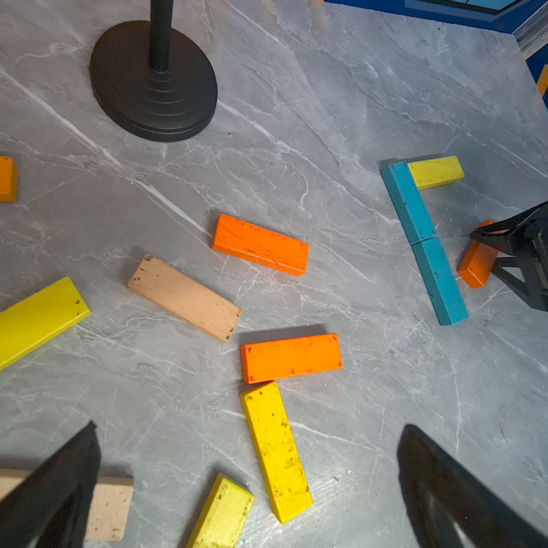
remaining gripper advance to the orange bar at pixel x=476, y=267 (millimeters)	263
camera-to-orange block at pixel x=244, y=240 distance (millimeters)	272
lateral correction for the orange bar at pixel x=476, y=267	right
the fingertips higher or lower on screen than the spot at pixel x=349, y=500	higher
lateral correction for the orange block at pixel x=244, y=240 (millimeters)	left 7
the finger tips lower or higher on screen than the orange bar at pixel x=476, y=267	lower
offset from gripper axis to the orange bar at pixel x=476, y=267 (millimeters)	right 266 / down 75
